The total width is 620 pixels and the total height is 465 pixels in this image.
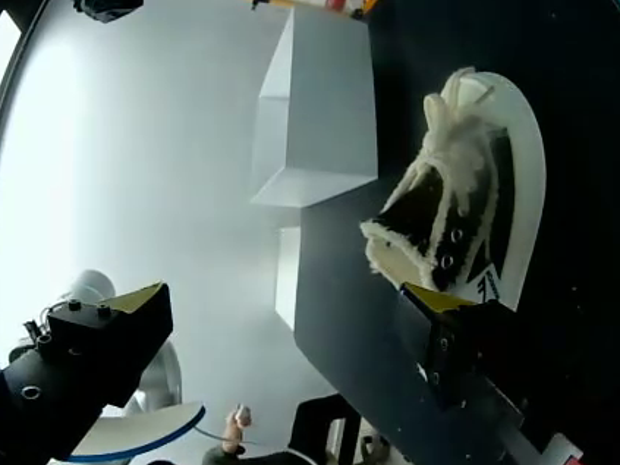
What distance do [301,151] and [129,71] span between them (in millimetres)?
1658

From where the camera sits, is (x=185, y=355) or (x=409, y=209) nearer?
(x=409, y=209)

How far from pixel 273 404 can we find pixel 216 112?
1798 mm

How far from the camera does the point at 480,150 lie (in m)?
0.18

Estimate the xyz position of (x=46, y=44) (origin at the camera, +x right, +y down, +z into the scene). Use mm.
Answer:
(-1715, -1136, 1168)

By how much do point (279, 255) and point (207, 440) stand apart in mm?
1350

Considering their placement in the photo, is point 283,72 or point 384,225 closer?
point 384,225

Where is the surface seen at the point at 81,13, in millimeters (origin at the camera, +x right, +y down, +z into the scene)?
(-1507, -1373, 1227)

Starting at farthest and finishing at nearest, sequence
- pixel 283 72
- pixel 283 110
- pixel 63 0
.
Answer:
pixel 63 0 → pixel 283 110 → pixel 283 72

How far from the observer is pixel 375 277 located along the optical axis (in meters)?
0.43

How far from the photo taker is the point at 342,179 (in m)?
0.46

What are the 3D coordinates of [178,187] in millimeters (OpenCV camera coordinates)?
(-702, -228, 1536)

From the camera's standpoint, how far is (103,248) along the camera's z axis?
1.40 meters

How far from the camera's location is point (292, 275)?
4.674 ft

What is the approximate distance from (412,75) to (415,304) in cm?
35.0

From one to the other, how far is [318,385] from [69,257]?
1.67 m

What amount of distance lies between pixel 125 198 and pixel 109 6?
0.99 metres

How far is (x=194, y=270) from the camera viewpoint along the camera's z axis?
157.3 centimetres

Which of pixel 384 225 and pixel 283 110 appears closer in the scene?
pixel 384 225

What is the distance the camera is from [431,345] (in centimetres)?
8.8

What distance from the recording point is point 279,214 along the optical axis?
171.5 centimetres

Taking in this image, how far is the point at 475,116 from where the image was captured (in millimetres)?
189

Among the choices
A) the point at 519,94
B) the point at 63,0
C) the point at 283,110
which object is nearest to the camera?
the point at 519,94
